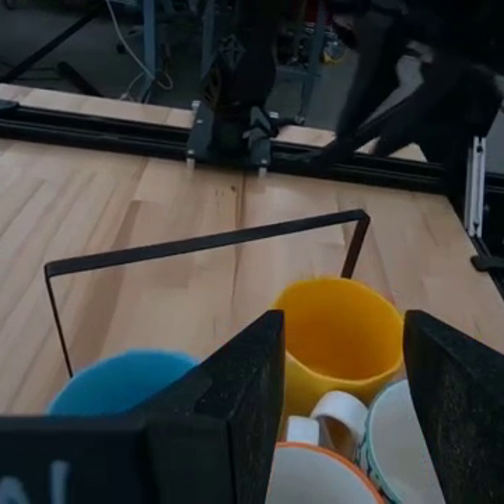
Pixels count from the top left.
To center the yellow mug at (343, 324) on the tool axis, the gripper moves 12 millimetres to the right and 102 millimetres down.
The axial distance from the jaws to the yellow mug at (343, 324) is 194 millimetres.
